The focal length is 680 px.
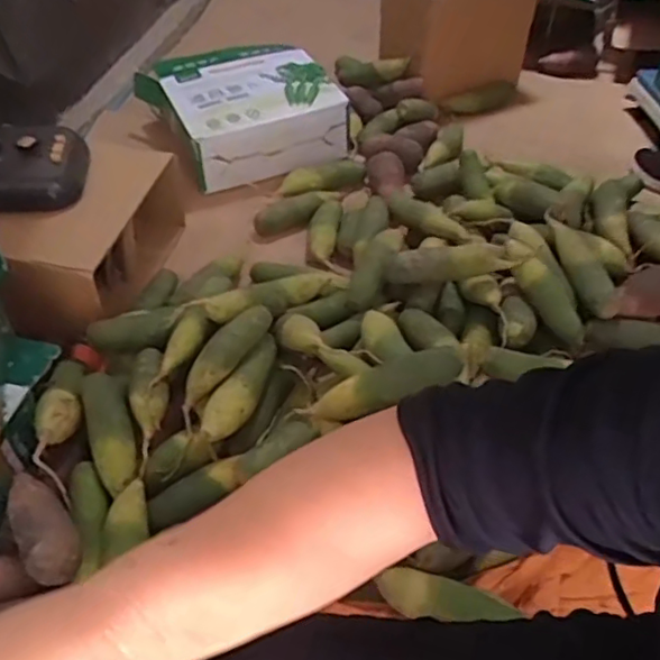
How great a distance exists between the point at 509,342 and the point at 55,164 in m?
0.820

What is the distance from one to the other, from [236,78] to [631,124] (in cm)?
107.5

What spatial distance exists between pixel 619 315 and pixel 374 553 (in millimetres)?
900

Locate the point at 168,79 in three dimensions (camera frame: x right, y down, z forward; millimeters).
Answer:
(-373, -581, 1567)

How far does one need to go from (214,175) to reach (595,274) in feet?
2.722

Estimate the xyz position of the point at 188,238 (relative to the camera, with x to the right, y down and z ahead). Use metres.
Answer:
(-0.307, -0.198, 1.463)

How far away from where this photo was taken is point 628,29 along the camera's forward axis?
186.8 centimetres

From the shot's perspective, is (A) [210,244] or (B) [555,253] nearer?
(B) [555,253]

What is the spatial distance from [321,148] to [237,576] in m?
1.365

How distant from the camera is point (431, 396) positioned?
0.375 metres

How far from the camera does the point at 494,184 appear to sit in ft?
4.692

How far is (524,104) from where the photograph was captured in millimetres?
1814

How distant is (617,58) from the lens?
1900mm

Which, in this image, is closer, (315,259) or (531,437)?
(531,437)

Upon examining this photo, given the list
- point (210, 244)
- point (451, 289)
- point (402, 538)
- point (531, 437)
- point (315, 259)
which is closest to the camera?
point (531, 437)

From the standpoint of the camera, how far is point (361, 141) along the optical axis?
5.296ft

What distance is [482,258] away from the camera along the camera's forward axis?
44.09 inches

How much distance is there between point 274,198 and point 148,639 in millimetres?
1269

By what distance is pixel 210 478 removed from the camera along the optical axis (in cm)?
92.6

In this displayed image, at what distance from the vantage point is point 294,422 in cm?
94.7

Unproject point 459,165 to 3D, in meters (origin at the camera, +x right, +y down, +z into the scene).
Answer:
(0.277, -0.351, 1.446)

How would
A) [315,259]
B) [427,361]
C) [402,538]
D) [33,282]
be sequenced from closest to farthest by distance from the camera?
[402,538], [427,361], [33,282], [315,259]

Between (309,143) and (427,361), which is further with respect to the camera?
(309,143)
